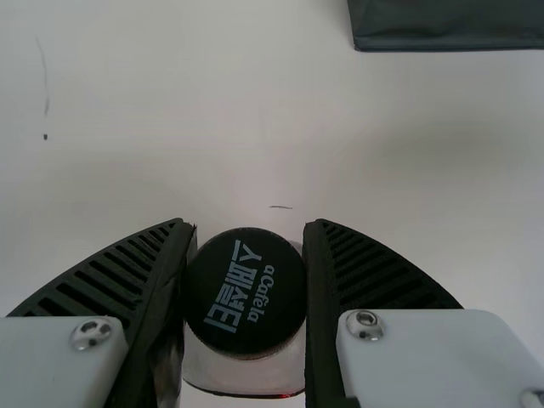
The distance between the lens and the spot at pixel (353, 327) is 2.6 in.
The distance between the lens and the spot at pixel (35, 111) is 13.9 in.
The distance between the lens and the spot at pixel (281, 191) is 13.8 in.
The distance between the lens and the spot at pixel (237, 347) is 3.6 in.
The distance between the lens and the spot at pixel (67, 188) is 13.0 in.
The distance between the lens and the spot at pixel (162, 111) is 14.5 in.
